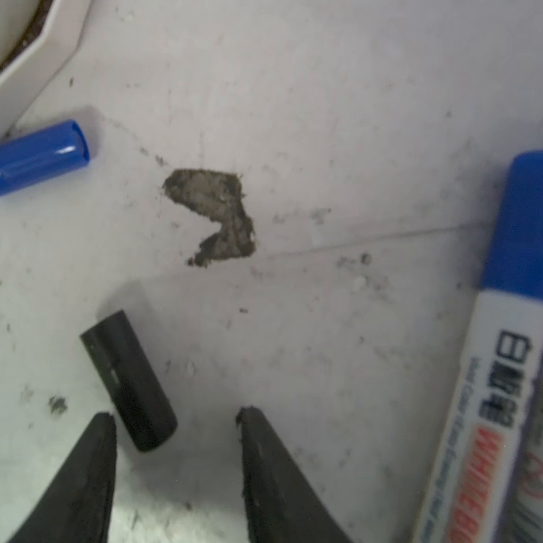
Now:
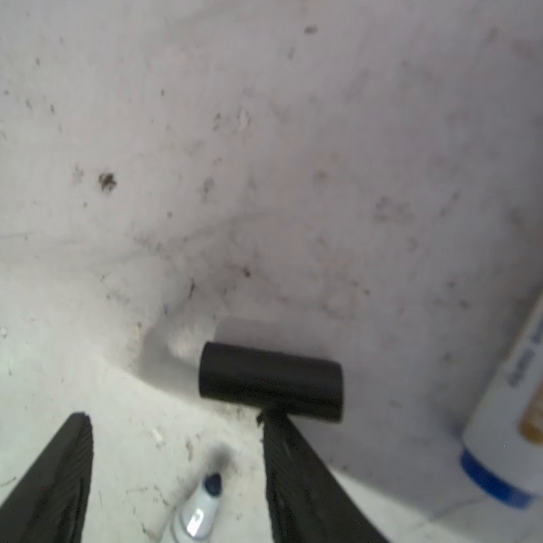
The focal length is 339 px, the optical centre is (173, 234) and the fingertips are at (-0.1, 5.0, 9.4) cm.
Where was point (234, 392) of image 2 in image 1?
out of view
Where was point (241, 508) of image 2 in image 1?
out of view
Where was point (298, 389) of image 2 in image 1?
out of view
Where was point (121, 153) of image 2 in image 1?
[75, 381]
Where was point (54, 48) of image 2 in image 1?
[19, 275]
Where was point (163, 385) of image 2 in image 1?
out of view
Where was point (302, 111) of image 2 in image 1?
[236, 370]
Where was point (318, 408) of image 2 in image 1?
out of view
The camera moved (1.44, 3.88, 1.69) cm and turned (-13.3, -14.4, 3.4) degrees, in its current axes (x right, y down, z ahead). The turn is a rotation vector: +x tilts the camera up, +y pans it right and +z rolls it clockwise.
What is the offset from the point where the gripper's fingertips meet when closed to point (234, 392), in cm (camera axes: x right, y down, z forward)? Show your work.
Match in image 1: out of view, so can't triangulate
Estimated depth ≈ 8.6 cm
Right of the camera ≈ 1.5 cm
Down from the camera ≈ 3.8 cm
From the fingertips = (right, down, depth) - fingertips = (1.5, 3.8, 8.6) - (-0.1, 5.0, 9.4) = (1.6, -1.2, -0.8) cm
Between the fingers? maybe
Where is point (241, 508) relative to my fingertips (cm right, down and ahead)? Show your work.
Match in image 1: out of view, so can't triangulate
Estimated depth ≈ 10.5 cm
Right of the camera ≈ 2.1 cm
Down from the camera ≈ 7.9 cm
From the fingertips = (right, down, depth) - fingertips = (2.1, 7.9, 10.5) - (-0.1, 5.0, 9.4) = (2.2, 2.9, 1.1) cm
Between the fingers? no
